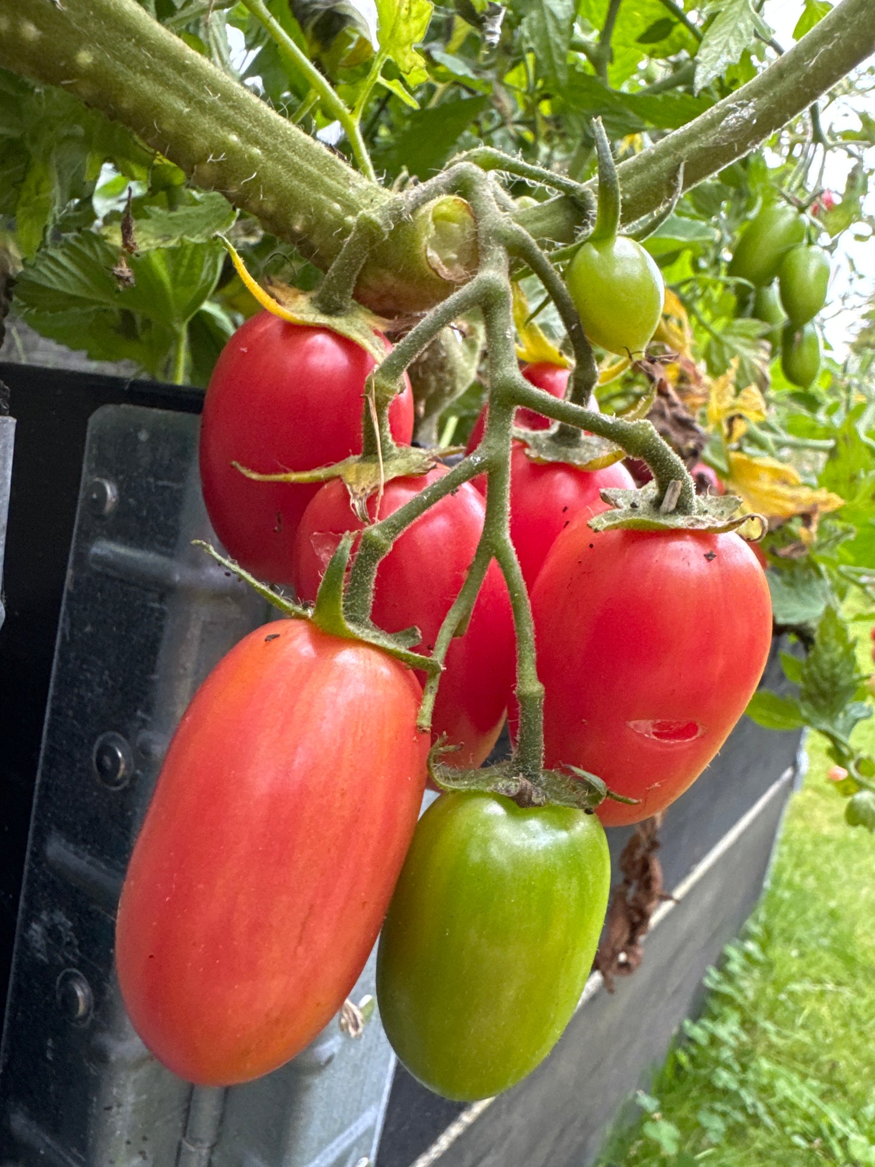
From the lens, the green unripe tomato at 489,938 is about 8.4 in away.
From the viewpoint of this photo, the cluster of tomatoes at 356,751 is 8.1 in away.
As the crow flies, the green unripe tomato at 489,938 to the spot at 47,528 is 5.9 in.
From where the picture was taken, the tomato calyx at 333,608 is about 8.3 in away.
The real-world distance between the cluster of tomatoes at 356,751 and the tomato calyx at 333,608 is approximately 0.8 in.
